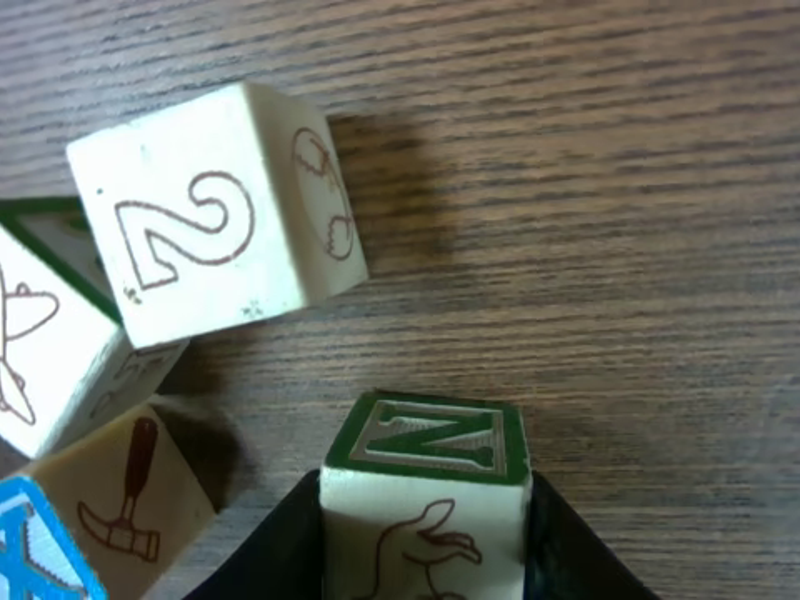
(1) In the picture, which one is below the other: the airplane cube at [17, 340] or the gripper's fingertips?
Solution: The gripper's fingertips
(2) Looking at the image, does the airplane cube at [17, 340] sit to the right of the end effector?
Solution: Nope
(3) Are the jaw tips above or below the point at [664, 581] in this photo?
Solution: Above
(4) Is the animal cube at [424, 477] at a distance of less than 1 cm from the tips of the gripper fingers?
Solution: Nope
